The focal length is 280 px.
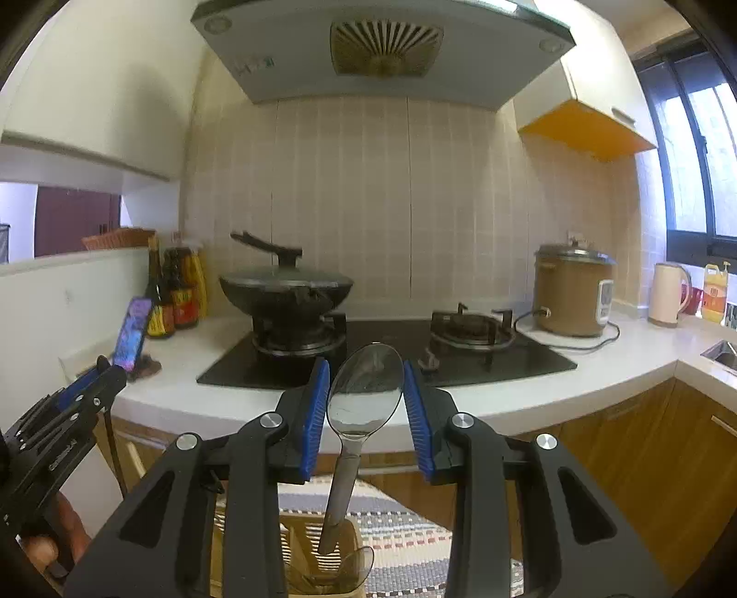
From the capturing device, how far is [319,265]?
0.882 m

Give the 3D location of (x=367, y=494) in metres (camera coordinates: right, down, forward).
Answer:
(0.001, 0.273, 0.327)

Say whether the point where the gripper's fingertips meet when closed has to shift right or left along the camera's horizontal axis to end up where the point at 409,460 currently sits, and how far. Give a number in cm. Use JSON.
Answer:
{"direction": "right", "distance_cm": 6.0}

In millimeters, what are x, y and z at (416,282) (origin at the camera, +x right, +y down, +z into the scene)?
(161, -54, 906)

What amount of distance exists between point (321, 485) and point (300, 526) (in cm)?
20.7

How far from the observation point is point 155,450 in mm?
353

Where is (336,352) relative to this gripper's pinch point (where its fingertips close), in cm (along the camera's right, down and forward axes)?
(-6.5, 7.3, 44.7)

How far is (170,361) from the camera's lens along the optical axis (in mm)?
489

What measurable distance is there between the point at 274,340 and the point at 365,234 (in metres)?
0.445

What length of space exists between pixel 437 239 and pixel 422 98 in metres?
0.511

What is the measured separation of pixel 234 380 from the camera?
431 millimetres

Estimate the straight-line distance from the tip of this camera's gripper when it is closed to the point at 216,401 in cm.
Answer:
35.0

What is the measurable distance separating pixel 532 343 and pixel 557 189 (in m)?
0.692

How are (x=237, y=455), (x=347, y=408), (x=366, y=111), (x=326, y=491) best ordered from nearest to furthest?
(x=237, y=455) < (x=347, y=408) < (x=326, y=491) < (x=366, y=111)

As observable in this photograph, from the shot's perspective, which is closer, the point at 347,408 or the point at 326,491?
the point at 347,408

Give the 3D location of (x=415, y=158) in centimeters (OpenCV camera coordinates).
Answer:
(15.8, -45.6, 83.0)

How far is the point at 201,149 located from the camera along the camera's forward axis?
0.783 metres

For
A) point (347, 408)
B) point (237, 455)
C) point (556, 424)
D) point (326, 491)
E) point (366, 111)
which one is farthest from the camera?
point (366, 111)

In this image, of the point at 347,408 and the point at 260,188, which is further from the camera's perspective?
the point at 260,188

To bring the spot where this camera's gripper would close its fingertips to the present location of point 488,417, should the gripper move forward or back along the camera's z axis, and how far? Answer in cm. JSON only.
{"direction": "forward", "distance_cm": 21.3}

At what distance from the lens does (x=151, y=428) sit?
335mm

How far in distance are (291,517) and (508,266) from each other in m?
0.972

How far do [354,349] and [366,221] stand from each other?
44.2 cm

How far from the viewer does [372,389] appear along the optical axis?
12.7 centimetres

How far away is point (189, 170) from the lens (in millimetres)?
795

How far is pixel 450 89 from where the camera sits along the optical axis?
0.729m
